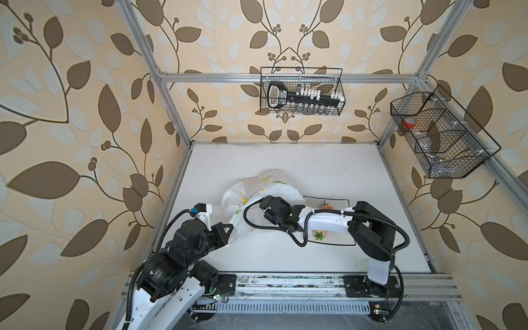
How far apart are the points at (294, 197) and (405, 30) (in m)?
0.80
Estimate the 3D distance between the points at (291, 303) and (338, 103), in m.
0.79
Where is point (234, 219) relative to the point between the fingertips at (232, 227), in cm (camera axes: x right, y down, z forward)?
0.4, -2.5, 1.2
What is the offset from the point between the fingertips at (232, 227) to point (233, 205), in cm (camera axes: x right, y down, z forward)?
-1.9, -5.4, 10.3
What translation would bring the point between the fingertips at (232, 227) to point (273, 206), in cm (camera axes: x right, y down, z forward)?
14.0, -7.4, -1.5
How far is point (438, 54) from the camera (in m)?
0.84
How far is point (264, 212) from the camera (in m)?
0.69
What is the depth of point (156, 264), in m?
0.47
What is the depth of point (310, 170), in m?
1.10
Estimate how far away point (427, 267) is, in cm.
79.2
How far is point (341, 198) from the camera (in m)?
0.98
